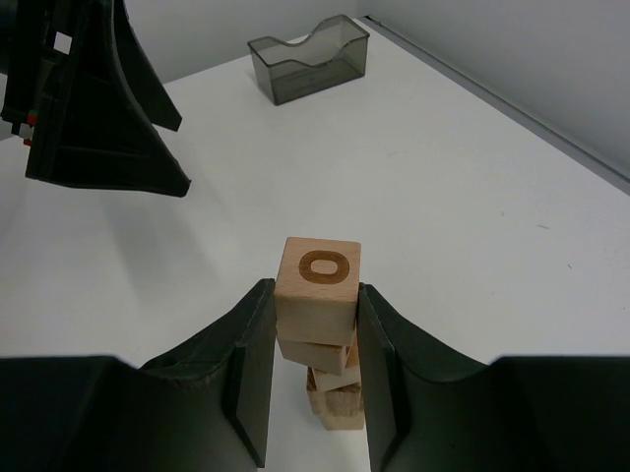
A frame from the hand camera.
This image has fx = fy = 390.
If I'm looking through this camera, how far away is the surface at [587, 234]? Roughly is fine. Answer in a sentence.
The surface at [587, 234] has a depth from the camera of 0.40 m.
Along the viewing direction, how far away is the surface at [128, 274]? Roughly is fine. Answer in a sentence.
The z-distance from the camera to the surface at [128, 274] is 0.39 m.
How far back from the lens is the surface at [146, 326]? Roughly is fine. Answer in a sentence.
The surface at [146, 326] has a depth from the camera of 0.36 m.
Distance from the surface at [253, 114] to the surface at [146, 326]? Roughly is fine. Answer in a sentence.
The 3D distance between the surface at [146, 326] and the surface at [253, 114] comes to 0.33 m.
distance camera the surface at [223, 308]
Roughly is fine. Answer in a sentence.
The camera sees the surface at [223, 308] at a depth of 0.37 m.
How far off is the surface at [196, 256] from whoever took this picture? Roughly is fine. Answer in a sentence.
Looking through the camera, the surface at [196, 256] is about 0.41 m away.
